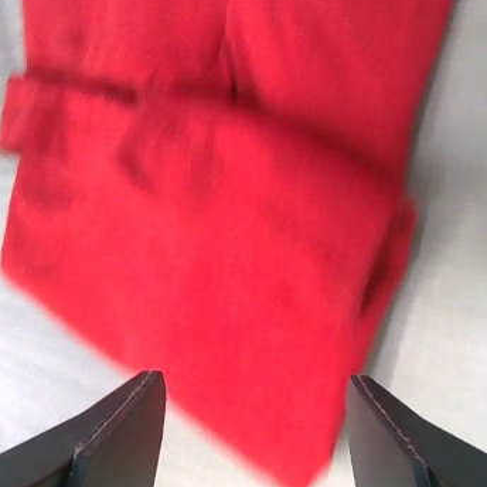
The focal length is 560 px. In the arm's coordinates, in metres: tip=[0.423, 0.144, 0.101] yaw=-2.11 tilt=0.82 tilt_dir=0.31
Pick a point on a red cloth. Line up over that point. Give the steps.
Red cloth: pixel (214, 237)
Where the gripper would land: (375, 315)
Error right in the image ≈ -0.070 m
Error up in the image ≈ 0.020 m
Image right, in the arm's axes = (cos(yaw), sin(yaw)) = (cos(-2.11), sin(-2.11)) = (-0.513, -0.858)
Image up, in the arm's axes = (-sin(yaw), cos(yaw)) = (0.858, -0.513)
Move = error right × image right + error up × image up = -0.070 × (-0.513, -0.858) + 0.020 × (0.858, -0.513) = (0.053, 0.050) m
Target = tip + move = (0.423, 0.144) + (0.053, 0.050) = (0.476, 0.194) m
Length of the move = √(0.053² + 0.050²) = 0.073 m
Already lined up (within 0.02 m)? 0.073 ≥ 0.02, so no
